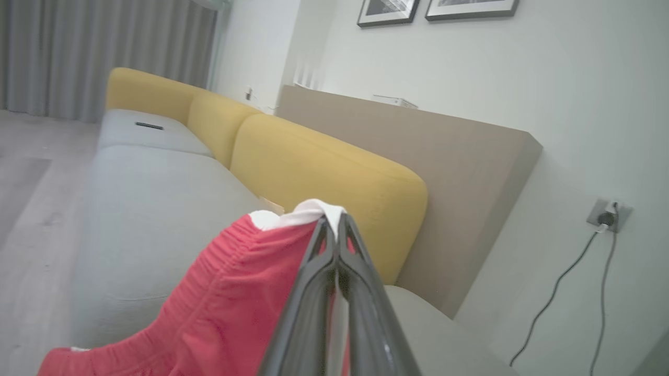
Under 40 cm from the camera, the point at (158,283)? no
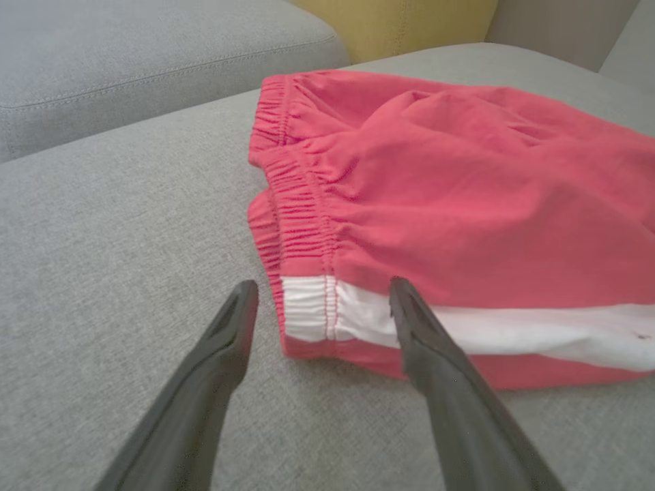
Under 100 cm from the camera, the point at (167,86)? yes
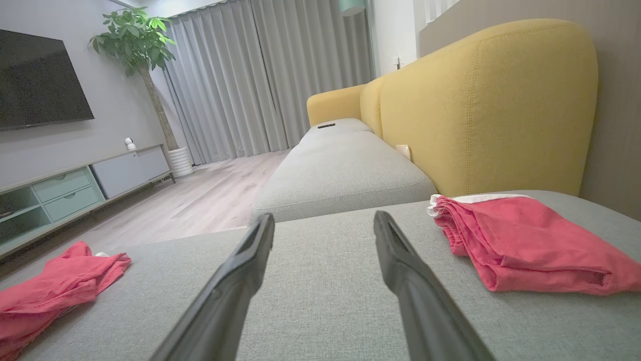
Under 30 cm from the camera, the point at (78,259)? no
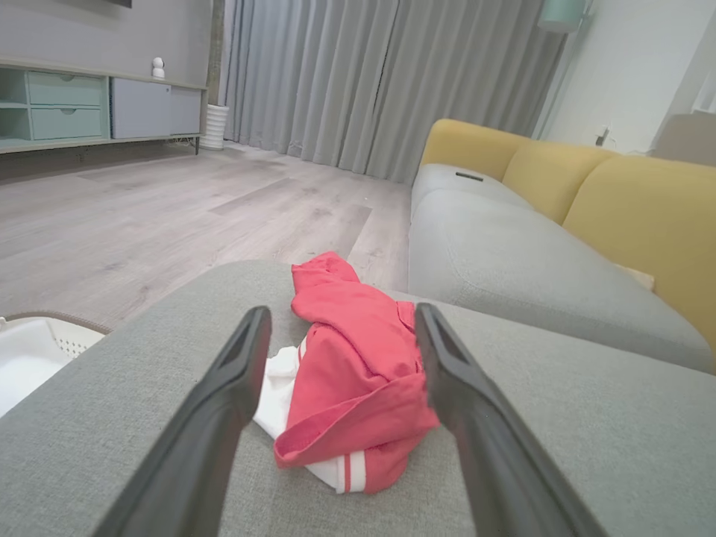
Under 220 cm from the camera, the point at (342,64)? no
